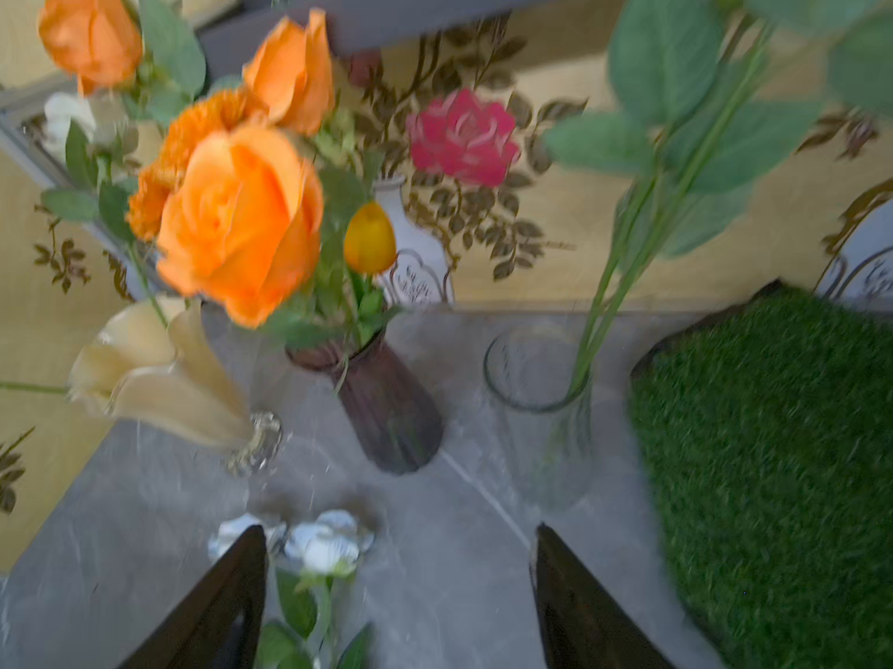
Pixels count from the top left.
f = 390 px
1. How much should the hand move up or down, in its own frame, to line up with the orange-yellow tulip near (x=86, y=27) (centimeters)? Round it.
Estimate: 14 cm up.
2. Is the yellow tulip near (x=369, y=236) to your left, gripper-wise? True or false?
True
3. Where's the orange-yellow tulip near (x=86, y=27) relative to the claw, left or right?
Left, that's it.
4. tcp to the orange-yellow tulip near (x=86, y=27) along the approach axis, how far
Measure in centimeters. Round it.
26 cm forward.
